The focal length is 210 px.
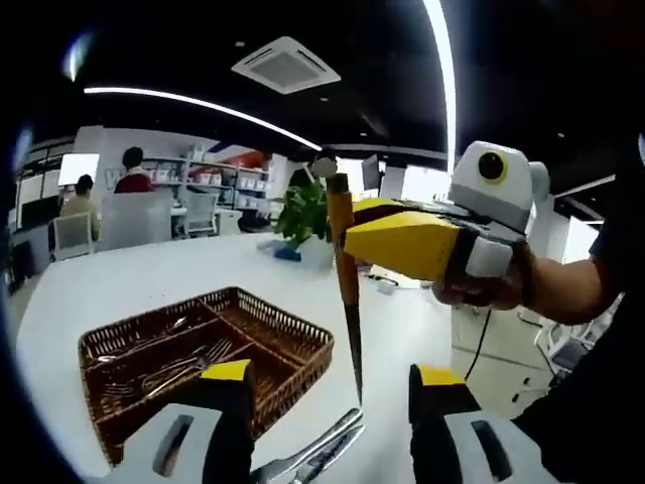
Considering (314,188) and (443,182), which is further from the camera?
(443,182)

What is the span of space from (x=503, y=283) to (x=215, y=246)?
1.028 meters

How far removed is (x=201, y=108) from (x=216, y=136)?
1.118m

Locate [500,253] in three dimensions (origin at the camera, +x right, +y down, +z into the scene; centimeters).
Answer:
(8.4, -0.4, 8.3)

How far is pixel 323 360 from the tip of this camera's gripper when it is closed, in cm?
17.7

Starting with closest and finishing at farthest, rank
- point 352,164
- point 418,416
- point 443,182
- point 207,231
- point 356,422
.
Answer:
point 418,416 < point 356,422 < point 207,231 < point 443,182 < point 352,164

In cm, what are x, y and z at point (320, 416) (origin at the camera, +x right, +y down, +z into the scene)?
(-1.6, 19.2, 21.1)

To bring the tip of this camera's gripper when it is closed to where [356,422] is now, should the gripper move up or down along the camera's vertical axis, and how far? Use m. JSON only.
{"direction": "down", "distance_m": 0.150}

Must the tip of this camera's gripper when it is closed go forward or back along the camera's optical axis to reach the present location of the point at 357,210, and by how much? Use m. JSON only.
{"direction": "back", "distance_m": 0.025}

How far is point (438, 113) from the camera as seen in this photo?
231.4 centimetres

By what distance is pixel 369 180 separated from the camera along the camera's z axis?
2.111 metres

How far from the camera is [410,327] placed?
467mm

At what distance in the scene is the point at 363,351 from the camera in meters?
0.361

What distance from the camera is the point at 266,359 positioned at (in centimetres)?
25.4

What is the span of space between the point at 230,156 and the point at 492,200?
6.022 metres

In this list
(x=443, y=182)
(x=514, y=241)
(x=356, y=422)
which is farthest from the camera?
(x=443, y=182)

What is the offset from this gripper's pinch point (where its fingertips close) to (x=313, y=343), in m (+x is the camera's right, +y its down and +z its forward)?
(-0.030, 0.084, 0.205)

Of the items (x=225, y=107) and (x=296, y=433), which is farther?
(x=225, y=107)

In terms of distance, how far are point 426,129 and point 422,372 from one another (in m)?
4.046

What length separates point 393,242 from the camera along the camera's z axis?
7.8 cm

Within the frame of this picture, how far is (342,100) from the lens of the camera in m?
2.605

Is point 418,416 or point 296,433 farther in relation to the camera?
point 296,433

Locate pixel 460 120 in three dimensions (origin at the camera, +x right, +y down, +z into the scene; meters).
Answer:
(1.866, -2.080, 2.230)

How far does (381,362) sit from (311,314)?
197 millimetres

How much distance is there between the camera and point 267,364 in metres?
0.255

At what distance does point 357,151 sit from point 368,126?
4.459ft

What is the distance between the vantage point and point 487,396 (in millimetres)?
927
